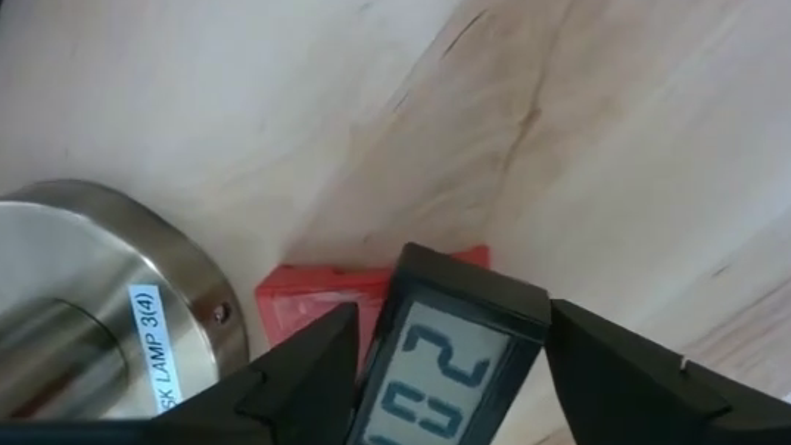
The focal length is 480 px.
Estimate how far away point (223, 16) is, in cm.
11.8
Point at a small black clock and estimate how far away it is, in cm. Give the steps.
Location: (433, 382)
Endpoints: (368, 366), (506, 412)
Size in pixels = √((506 - 368)² + (412 - 366)²) = 145 px
True size ≈ 3.1 cm
Depth = focal length · true size / size in pixels = 480 · 3.1 / 145 = 10.3 cm
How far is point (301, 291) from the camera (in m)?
0.13
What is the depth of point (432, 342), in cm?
9.8
